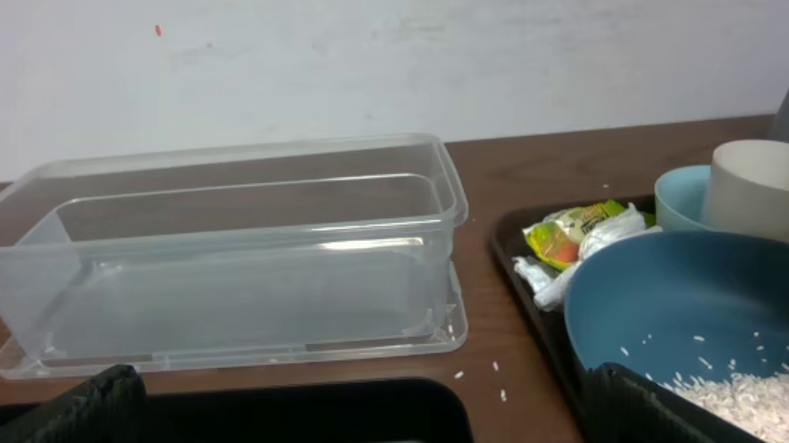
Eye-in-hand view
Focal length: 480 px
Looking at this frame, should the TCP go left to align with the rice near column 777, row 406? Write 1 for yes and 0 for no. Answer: 0
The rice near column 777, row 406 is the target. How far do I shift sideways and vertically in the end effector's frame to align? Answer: Right: 223 millimetres; down: 129 millimetres.
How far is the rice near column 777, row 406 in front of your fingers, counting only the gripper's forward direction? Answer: 115 millimetres.
